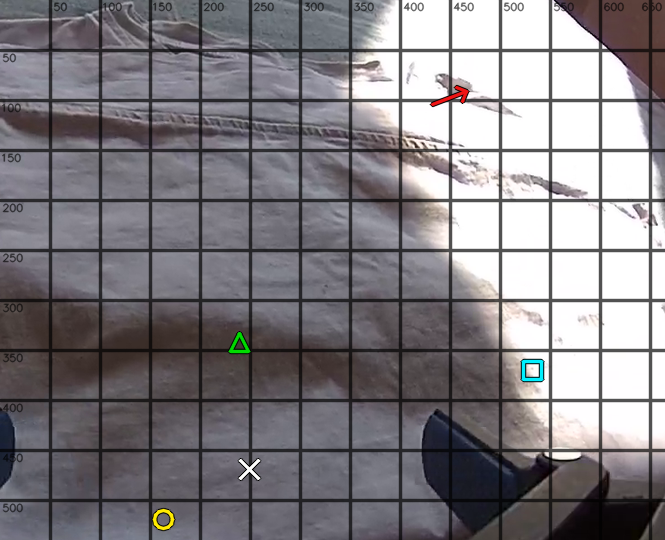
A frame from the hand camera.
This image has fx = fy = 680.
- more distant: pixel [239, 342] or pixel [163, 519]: Pixel [239, 342].
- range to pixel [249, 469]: 18.4 centimetres.
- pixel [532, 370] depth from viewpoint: 25.0 centimetres.
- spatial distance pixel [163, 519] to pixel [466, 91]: 32.5 centimetres.
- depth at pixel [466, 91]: 40.7 centimetres.
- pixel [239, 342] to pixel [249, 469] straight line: 4.3 centimetres.
